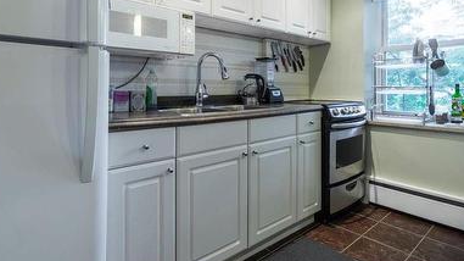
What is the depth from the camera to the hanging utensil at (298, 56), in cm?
292.2
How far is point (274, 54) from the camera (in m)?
2.689
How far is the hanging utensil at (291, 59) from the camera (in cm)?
284.9
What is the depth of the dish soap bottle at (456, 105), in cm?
221.3
